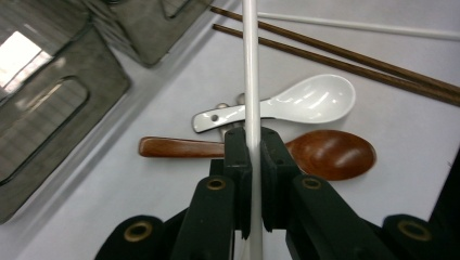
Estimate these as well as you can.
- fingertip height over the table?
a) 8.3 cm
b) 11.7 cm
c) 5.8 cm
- a
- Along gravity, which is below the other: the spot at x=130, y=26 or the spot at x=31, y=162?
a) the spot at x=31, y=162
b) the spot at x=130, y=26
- a
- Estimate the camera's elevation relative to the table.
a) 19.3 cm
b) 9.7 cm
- a
